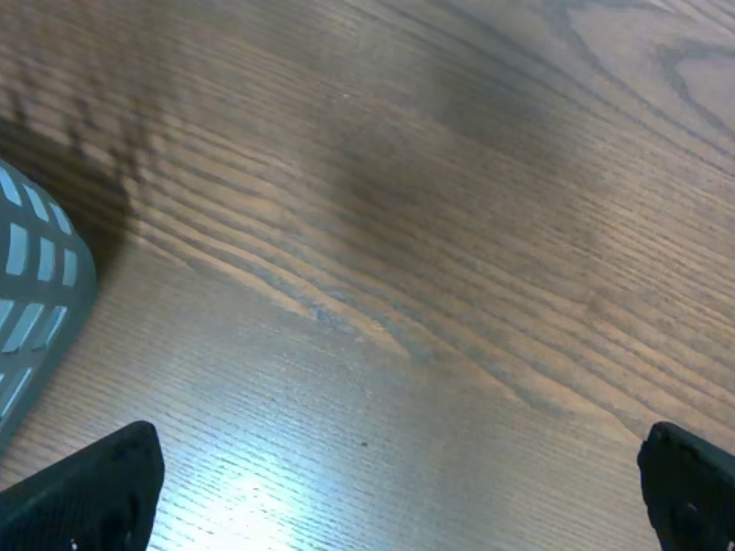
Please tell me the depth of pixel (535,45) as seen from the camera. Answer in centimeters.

32.5 centimeters.

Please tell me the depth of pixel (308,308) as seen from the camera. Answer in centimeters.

29.5 centimeters.

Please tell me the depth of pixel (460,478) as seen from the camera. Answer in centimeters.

28.4 centimeters.

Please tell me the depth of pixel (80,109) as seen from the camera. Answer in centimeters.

30.7 centimeters.

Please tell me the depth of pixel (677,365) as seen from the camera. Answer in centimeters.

29.8 centimeters.

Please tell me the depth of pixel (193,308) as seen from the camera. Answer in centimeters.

29.2 centimeters.

